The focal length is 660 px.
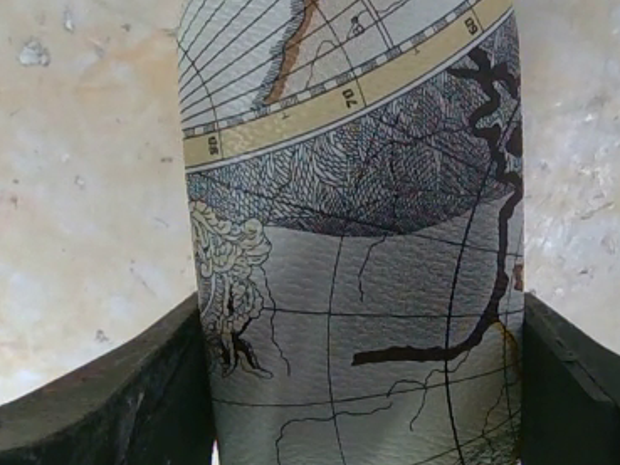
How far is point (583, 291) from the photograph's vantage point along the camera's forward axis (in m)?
0.19

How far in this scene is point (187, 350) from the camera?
0.373 feet

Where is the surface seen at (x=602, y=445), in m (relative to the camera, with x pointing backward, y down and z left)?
(-0.084, 0.029, -0.039)

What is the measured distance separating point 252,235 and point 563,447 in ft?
0.20

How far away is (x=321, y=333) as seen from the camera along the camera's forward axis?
116 millimetres

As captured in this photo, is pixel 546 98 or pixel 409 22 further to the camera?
pixel 546 98

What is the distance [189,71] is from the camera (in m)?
0.12

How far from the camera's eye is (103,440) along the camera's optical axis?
0.08m

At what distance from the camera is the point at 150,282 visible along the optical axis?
0.22 m

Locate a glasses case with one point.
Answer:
(352,143)

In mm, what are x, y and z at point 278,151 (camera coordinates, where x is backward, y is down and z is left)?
(-113, -14, 5)

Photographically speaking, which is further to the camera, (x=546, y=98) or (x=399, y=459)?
(x=546, y=98)

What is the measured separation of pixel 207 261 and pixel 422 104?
0.05 metres

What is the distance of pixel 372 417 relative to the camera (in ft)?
0.39

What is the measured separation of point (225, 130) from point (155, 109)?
0.09 metres

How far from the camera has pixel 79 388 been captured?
0.310ft

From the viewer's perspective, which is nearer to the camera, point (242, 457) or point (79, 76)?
point (242, 457)

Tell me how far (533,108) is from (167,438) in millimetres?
132
